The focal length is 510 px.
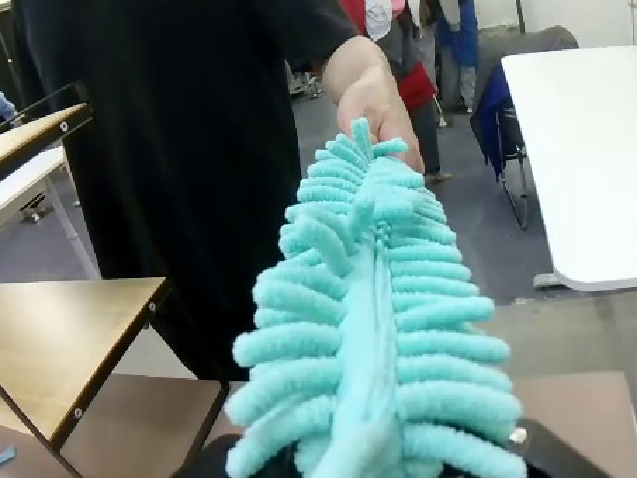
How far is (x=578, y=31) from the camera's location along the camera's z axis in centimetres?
299.1

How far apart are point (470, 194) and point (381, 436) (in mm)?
2490

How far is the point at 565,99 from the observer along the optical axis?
3.349ft

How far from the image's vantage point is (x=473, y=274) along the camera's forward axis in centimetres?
191.5

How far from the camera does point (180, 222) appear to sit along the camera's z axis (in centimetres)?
65.6

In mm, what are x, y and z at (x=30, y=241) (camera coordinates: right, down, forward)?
(-2167, 22, 3385)

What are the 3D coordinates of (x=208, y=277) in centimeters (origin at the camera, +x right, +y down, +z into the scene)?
(-15.5, 5.4, 70.1)

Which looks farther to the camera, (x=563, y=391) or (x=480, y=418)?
(x=563, y=391)

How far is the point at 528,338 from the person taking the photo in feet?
5.075

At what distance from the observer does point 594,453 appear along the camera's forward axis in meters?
0.354

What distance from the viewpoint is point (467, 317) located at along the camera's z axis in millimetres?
112

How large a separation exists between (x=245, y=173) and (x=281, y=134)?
0.071 metres

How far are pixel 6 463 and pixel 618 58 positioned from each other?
164.3 centimetres

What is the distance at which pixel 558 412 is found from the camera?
403 millimetres

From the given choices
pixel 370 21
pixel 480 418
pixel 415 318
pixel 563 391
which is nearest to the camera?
pixel 480 418

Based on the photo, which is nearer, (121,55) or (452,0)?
(121,55)

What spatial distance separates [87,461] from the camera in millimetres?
500

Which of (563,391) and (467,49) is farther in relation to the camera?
(467,49)

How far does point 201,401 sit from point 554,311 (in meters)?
1.414

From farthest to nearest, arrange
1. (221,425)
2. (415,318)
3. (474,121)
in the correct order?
1. (474,121)
2. (221,425)
3. (415,318)

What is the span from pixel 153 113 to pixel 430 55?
2.912 metres

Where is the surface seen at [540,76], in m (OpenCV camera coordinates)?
(0.581, -0.430, 1.198)

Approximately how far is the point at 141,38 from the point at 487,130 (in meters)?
2.065
